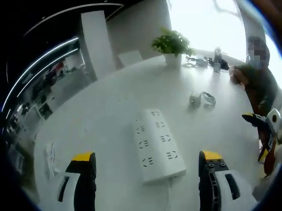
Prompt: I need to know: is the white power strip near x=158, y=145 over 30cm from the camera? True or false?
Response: False.

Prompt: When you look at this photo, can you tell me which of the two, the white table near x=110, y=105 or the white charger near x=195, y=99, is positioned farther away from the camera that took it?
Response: The white table.

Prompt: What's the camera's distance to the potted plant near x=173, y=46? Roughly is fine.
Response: ~58cm.

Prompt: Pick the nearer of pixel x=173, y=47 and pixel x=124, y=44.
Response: Pixel x=173, y=47.

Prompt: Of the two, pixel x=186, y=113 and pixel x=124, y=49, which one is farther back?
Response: Pixel x=124, y=49.

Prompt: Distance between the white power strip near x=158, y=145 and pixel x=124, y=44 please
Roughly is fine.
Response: ~282cm.

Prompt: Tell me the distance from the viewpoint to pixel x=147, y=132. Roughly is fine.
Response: ~22cm.

